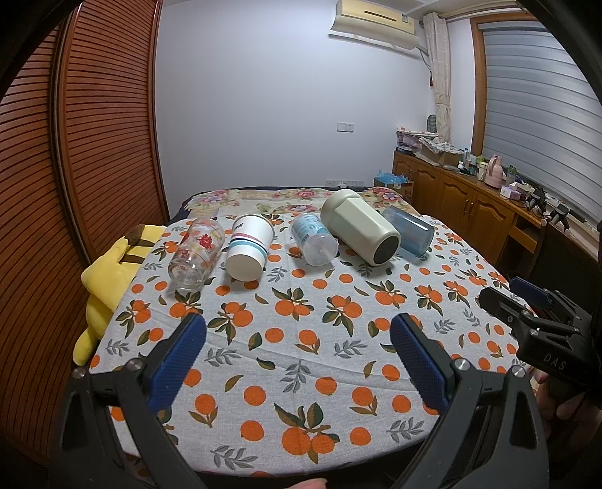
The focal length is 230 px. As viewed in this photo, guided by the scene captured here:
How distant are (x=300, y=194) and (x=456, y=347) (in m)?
1.323

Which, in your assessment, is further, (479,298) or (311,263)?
(311,263)

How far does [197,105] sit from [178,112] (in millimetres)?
196

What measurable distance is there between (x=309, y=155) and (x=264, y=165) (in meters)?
0.450

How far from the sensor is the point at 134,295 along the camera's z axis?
269mm

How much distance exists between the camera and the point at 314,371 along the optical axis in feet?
0.678

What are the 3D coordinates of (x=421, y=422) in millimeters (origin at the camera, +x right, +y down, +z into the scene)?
(115, 162, 149)

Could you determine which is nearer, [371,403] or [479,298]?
[479,298]

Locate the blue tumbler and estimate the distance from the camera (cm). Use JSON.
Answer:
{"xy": [411, 234], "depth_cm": 37.7}

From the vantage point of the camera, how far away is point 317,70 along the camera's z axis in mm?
1665

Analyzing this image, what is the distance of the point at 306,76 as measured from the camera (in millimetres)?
1684

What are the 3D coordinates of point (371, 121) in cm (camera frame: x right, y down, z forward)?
(73.3, -130.7, 200.7)

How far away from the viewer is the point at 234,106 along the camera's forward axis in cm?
175.2

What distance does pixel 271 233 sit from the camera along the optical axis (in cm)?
35.7

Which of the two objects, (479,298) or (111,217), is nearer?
(479,298)

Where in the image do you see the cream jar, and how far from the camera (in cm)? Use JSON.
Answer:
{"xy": [358, 229], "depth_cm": 34.9}

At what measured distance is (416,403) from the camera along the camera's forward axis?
0.168 meters

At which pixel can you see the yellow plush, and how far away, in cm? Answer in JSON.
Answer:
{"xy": [108, 277], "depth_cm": 38.8}

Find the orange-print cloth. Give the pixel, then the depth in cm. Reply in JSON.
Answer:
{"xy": [293, 339], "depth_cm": 24.1}

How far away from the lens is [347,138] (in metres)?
2.083

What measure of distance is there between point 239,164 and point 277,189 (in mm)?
812
